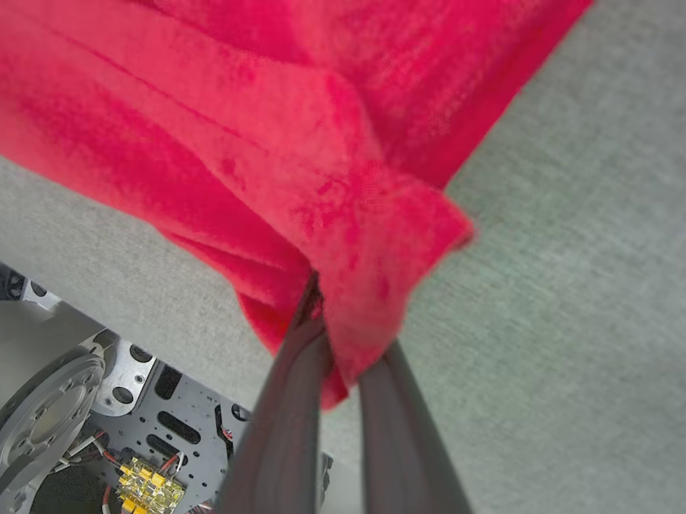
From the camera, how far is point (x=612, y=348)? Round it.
10 centimeters
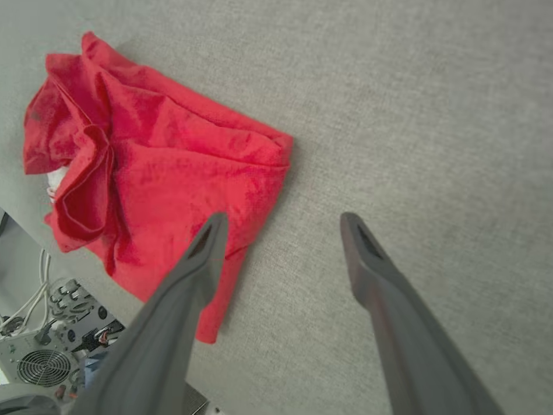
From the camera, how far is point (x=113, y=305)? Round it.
26 centimeters
